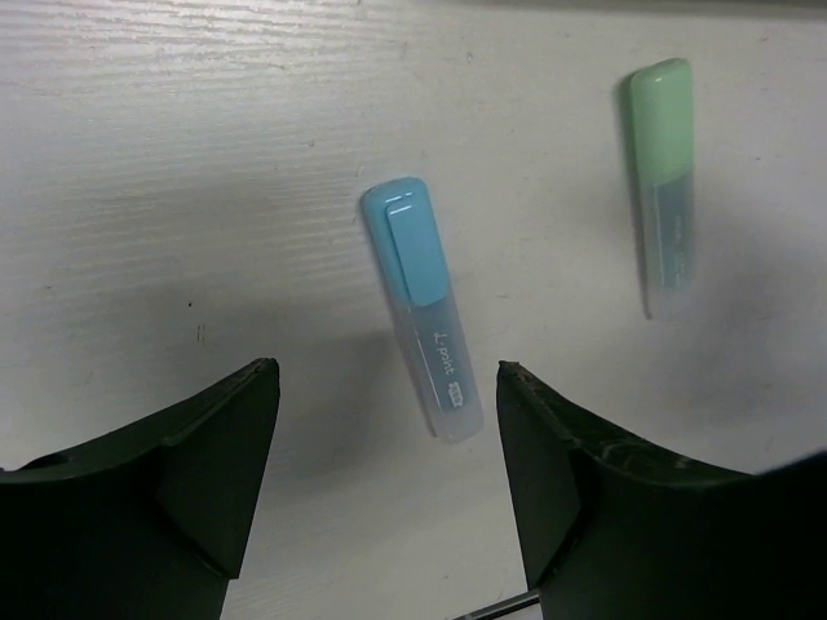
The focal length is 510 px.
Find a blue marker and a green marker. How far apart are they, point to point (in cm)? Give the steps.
Blue marker: pixel (397, 206), depth ~ 17.5 cm
Green marker: pixel (662, 87), depth ~ 19.2 cm
Gap in the image plane ~ 11.3 cm
Depth gap = 19.2 - 17.5 = 1.7 cm
Straight-line distance = sqrt(gap in the image plane**2 + depth gap**2) = sqrt(11.3**2 + 1.7**2) = 11.4 cm
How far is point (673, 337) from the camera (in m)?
0.267
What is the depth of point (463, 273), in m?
0.210
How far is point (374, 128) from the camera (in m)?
0.177
